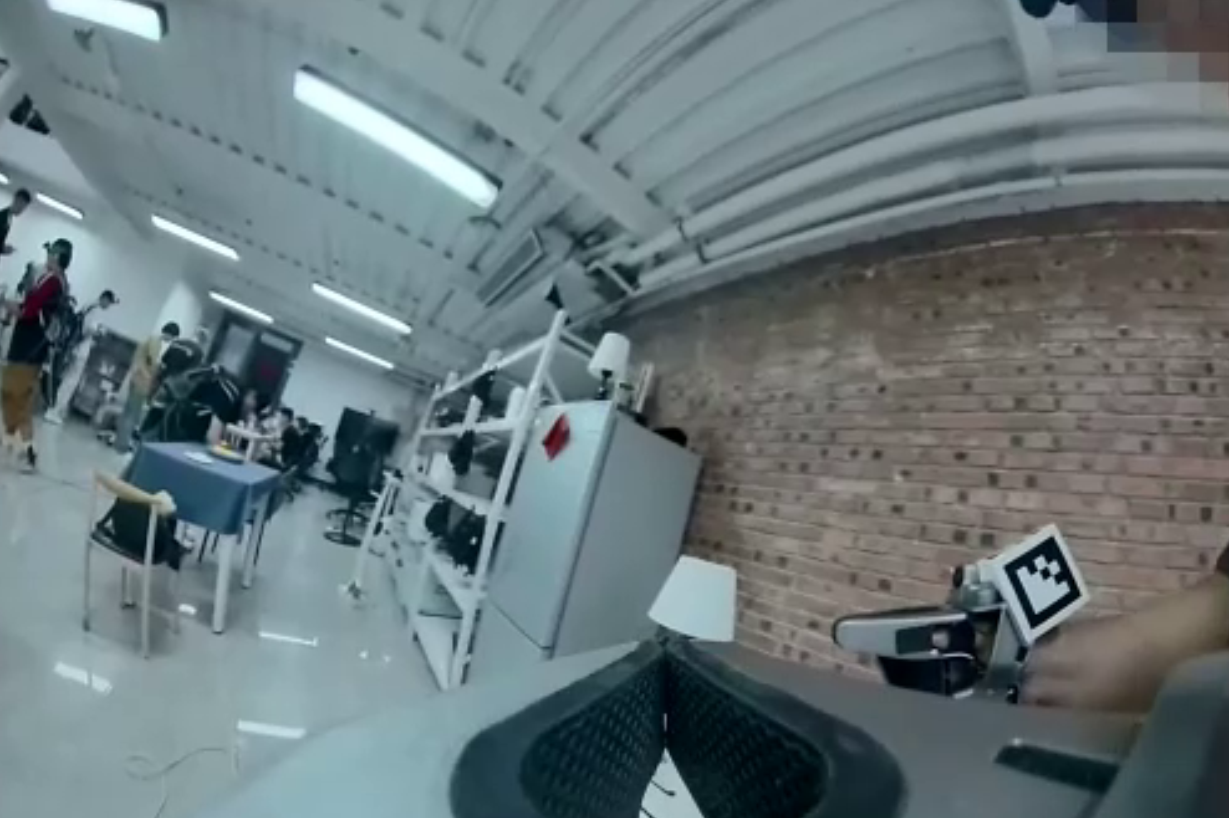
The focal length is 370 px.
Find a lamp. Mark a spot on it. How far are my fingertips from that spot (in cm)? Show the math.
Where the fingertips would meet: pixel (678, 629), depth ≈ 11.0 cm
Lamp: pixel (695, 602), depth ≈ 85.4 cm
Forward = object depth − fingertip depth = 85.4 − 11.0 = 74.4 cm
Right of the fingertips ≈ 9.3 cm
Down from the fingertips ≈ 29.3 cm
Total distance = √(forward² + right² + down²) = √(74.4² + 9.3² + 29.3²) = 80.5 cm
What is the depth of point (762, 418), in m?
1.527
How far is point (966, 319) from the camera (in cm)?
102.7
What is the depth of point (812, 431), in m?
1.350
